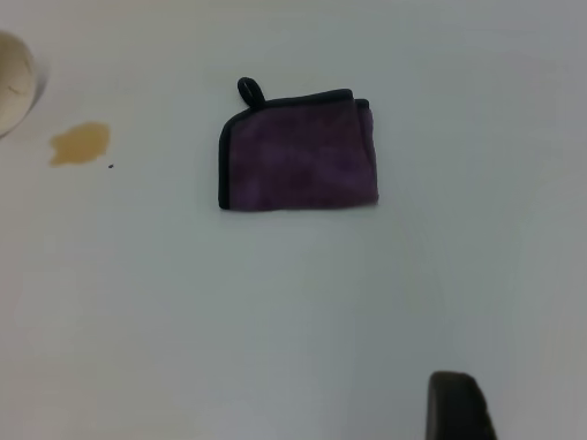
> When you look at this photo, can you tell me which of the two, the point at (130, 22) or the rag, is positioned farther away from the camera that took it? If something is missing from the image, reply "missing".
the point at (130, 22)
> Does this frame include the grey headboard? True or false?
false
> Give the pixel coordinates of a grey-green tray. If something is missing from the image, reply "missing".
missing
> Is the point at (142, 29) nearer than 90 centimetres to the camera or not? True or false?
true
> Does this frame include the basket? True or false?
false
